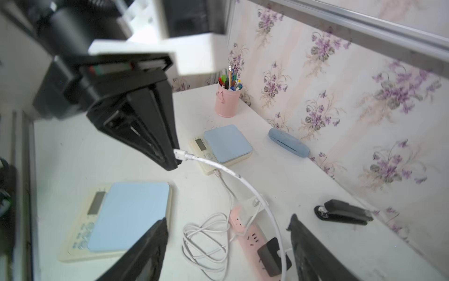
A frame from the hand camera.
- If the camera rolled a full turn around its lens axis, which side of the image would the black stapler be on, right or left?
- right
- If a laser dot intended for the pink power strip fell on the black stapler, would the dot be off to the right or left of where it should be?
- right
